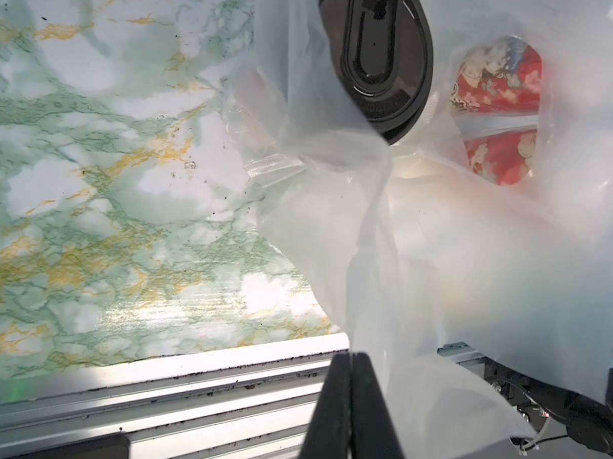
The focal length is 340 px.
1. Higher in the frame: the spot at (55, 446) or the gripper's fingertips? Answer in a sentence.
In the frame, the gripper's fingertips appear higher than the spot at (55, 446).
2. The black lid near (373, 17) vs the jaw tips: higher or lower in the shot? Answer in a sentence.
In the shot, the black lid near (373, 17) appears higher than the jaw tips.
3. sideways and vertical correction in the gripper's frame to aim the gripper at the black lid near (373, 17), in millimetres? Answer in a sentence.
The in-plane displacement from the gripper axis to the black lid near (373, 17) amounts to 15 millimetres right and 80 millimetres up.
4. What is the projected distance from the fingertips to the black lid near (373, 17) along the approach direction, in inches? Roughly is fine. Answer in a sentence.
Along the gripper's pointing direction, the black lid near (373, 17) lies ahead of the fingertips by 5 inches.
